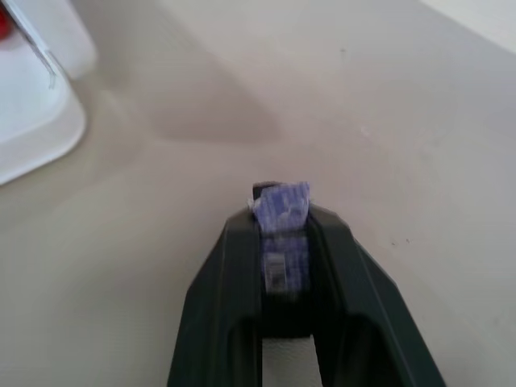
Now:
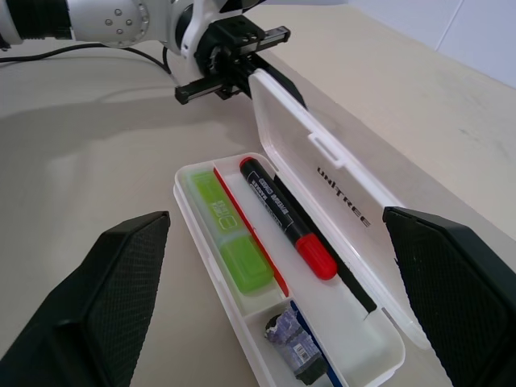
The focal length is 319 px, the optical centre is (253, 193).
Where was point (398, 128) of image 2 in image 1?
out of view
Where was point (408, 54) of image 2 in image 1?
out of view
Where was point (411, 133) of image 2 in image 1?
out of view
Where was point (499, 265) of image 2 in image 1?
on the gripper
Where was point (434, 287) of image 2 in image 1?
on the gripper
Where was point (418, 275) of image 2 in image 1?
on the gripper
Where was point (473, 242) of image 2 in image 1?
on the gripper
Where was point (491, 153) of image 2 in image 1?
out of view
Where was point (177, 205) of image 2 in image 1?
out of view
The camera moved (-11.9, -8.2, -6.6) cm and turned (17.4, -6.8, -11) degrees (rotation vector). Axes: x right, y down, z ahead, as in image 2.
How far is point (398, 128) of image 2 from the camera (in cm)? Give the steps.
Match in image 1: out of view, so can't triangulate
Depth by eye ≈ 38.6 cm
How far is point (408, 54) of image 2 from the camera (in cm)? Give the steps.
Match in image 1: out of view, so can't triangulate
Depth by eye ≈ 58.4 cm
